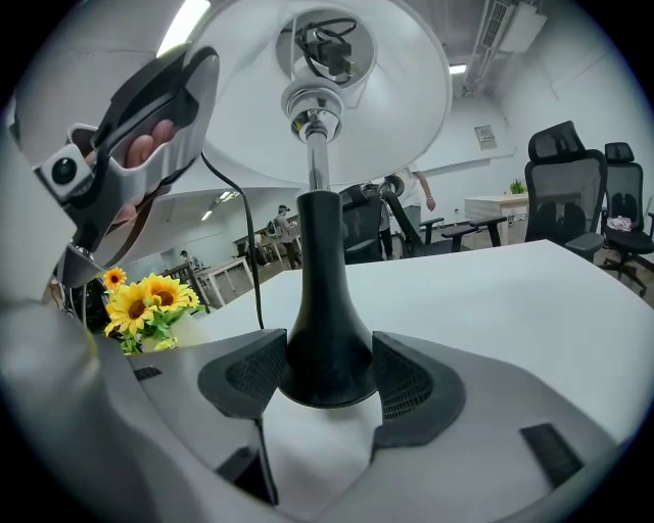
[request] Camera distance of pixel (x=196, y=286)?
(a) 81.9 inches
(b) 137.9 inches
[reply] a
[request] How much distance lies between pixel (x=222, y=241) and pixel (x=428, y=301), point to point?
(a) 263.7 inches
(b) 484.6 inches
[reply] a
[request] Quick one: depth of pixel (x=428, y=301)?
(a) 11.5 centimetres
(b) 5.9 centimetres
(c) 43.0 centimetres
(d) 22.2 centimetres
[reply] d
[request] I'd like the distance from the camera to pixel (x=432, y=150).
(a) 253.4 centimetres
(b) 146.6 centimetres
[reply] a
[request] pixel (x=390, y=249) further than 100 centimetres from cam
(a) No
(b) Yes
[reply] b
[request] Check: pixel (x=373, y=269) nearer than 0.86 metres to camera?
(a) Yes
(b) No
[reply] a
